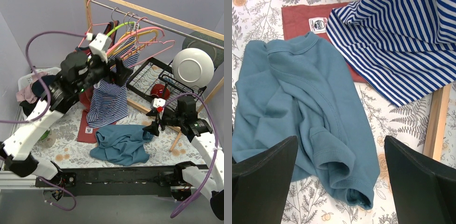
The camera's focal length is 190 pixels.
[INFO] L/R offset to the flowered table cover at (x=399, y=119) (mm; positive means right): 110
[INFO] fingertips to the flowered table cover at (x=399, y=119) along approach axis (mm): 145
